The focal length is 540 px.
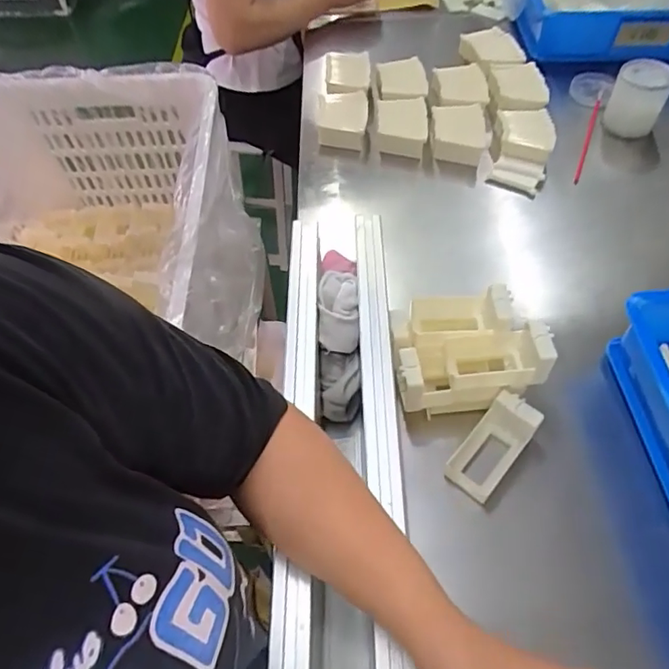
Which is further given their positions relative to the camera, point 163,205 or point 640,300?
point 163,205

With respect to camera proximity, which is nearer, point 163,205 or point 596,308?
point 163,205

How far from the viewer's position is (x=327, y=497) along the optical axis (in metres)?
0.357

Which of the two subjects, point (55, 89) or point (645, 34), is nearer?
point (55, 89)

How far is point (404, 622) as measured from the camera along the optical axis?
32.6cm

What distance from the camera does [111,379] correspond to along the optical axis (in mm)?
246

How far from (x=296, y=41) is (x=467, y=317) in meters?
0.925

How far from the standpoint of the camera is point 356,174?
0.962 meters

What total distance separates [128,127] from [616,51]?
92.4 cm

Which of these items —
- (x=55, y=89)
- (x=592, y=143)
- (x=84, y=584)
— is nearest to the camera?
(x=84, y=584)

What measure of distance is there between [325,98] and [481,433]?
28.56 inches

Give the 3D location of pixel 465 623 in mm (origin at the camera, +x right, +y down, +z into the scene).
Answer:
(79, 175, 323)

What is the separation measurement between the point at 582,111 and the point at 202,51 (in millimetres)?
932

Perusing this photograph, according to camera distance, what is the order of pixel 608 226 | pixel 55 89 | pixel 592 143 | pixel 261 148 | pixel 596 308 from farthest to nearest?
pixel 261 148 > pixel 596 308 > pixel 608 226 > pixel 592 143 > pixel 55 89

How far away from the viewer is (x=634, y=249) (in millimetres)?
1130

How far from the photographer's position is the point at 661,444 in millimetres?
548

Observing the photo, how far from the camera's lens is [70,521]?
211 millimetres

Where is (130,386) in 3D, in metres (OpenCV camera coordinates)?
(-0.097, 0.025, 0.255)

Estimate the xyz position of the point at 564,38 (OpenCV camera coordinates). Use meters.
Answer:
(0.441, -0.568, 1.021)

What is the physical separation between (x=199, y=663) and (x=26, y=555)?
0.338 feet

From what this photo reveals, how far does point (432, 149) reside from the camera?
2.943 ft

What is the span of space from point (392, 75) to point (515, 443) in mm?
738

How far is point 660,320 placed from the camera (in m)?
0.595
